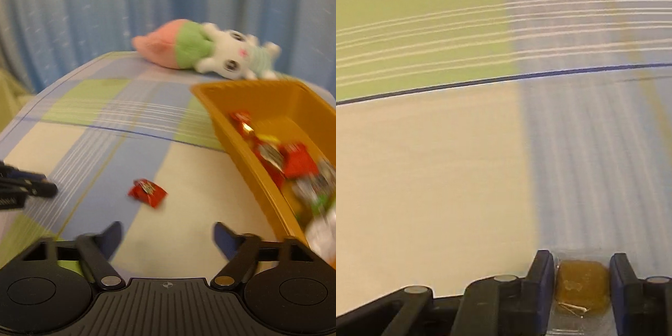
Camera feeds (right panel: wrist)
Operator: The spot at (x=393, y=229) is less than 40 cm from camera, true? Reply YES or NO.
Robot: YES
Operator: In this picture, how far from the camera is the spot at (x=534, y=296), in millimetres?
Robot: 105 mm from the camera.
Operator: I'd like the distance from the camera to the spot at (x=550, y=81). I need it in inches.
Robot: The camera is 9.4 in from the spot at (x=550, y=81).
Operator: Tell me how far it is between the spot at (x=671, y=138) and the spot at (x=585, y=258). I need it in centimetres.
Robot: I get 8.4 cm.
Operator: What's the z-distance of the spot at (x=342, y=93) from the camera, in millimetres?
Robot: It's roughly 252 mm from the lens.
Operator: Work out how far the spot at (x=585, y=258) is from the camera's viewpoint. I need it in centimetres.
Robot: Its depth is about 17.6 cm.
